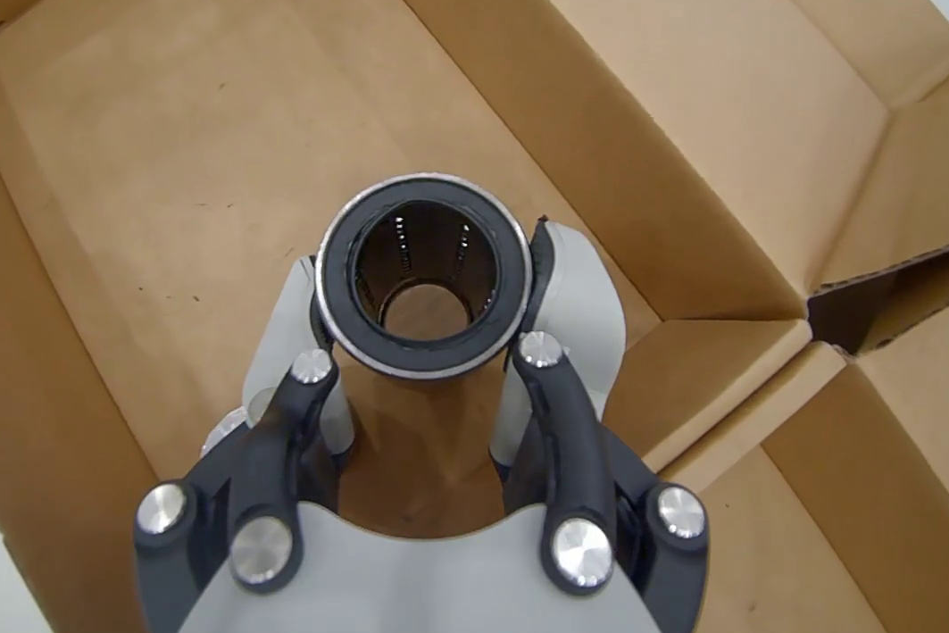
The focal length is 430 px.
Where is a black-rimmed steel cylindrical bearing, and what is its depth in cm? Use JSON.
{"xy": [417, 229], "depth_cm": 12.2}
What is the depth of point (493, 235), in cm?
10.7
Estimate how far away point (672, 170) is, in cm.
12.0
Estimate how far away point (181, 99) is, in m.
0.190
